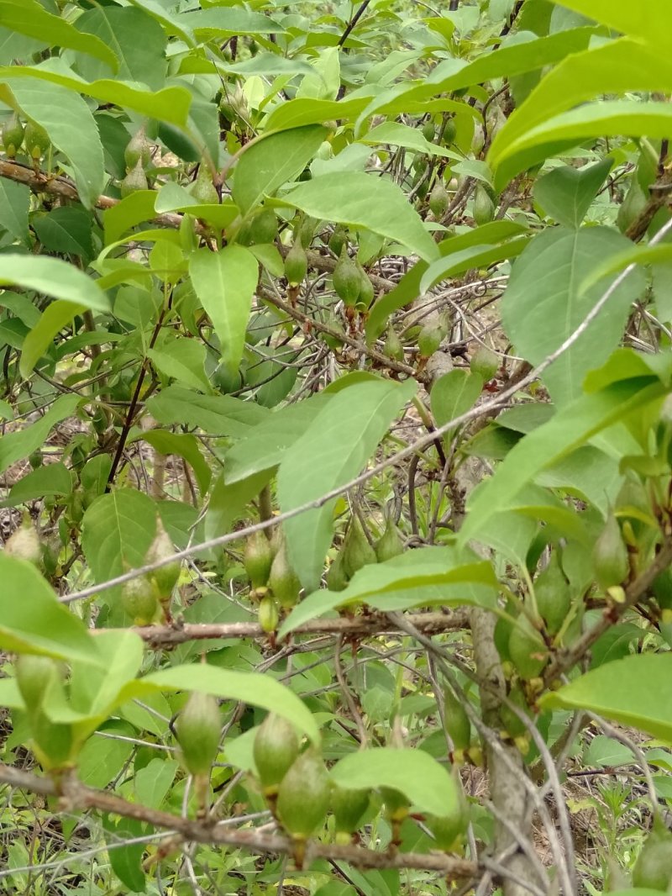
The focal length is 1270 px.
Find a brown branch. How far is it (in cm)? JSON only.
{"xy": [308, 627], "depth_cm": 31.3}
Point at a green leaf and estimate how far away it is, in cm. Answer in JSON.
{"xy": [405, 585], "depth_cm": 25.7}
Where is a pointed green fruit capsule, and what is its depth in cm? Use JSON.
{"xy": [553, 595], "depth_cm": 29.7}
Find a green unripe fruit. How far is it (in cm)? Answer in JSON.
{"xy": [304, 796], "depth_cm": 25.3}
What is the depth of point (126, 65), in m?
0.420
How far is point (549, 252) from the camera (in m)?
0.328
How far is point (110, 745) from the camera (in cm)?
42.0
